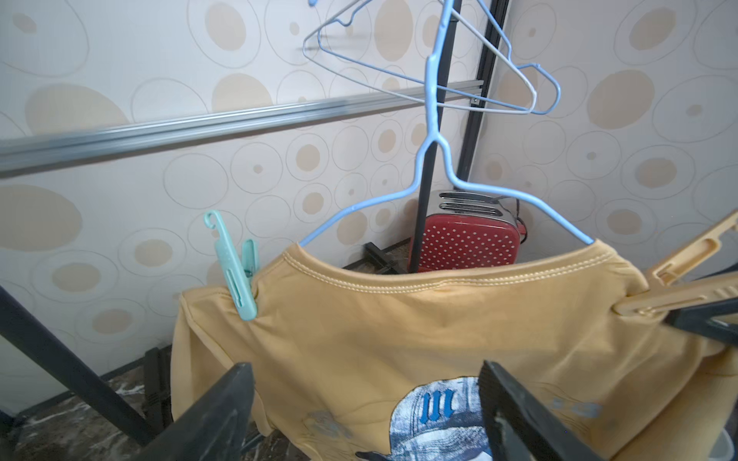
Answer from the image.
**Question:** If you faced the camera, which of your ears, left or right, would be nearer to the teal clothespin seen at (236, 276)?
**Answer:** right

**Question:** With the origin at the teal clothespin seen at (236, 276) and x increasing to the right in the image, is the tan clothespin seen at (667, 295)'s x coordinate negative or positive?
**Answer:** positive

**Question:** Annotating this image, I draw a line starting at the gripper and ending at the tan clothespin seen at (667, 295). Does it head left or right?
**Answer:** right

